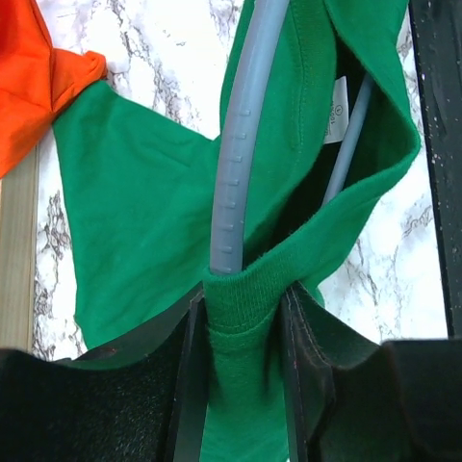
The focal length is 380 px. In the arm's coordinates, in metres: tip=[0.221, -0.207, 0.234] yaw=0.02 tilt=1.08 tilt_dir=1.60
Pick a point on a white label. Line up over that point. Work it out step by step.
White label: at (339, 113)
Where the gripper would land: (248, 282)
Offset right in the image ≈ 0.044 m
Offset up in the image ≈ 0.085 m
Image right, in the arm's axes = (cos(yaw), sin(yaw)) = (cos(0.02), sin(0.02)) = (1.000, 0.020)
Image up, in the arm's axes = (-sin(yaw), cos(yaw)) = (-0.020, 1.000)
Move = offset right × image right + offset up × image up = 0.044 × (1.000, 0.020) + 0.085 × (-0.020, 1.000) = (0.042, 0.086) m
Goal = tip + move = (0.221, -0.207) + (0.042, 0.086) = (0.263, -0.121) m
Distance to move = √(0.042² + 0.086²) = 0.096 m
Lined up to begin with (within 0.02 m)? 0.096 ≥ 0.02, so no
